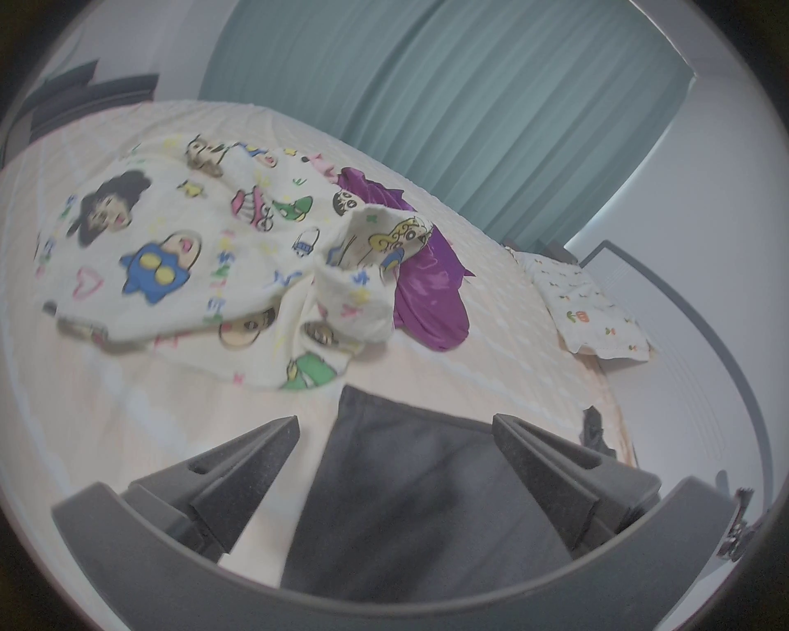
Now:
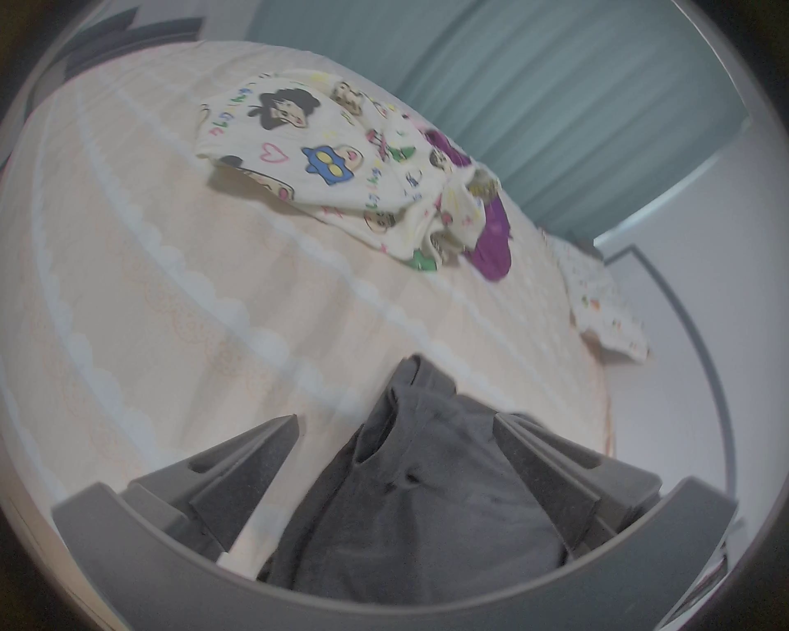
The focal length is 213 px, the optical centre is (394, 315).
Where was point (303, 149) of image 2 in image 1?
[123, 260]
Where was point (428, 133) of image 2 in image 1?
[342, 173]
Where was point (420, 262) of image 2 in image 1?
[309, 374]
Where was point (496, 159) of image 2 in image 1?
[454, 182]
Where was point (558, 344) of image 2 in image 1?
[551, 389]
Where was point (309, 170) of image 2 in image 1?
[126, 290]
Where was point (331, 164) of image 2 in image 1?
[159, 269]
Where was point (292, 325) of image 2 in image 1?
hidden
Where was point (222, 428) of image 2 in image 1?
out of view
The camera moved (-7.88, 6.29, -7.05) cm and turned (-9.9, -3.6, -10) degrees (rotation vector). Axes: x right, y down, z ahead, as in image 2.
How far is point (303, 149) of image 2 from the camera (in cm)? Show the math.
Same point in image 1: (123, 260)
Lens distortion: too large to triangulate
Depth: about 14.0 cm
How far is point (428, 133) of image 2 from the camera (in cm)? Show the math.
Same point in image 1: (342, 173)
Lens distortion: too large to triangulate
Depth: about 28.5 cm
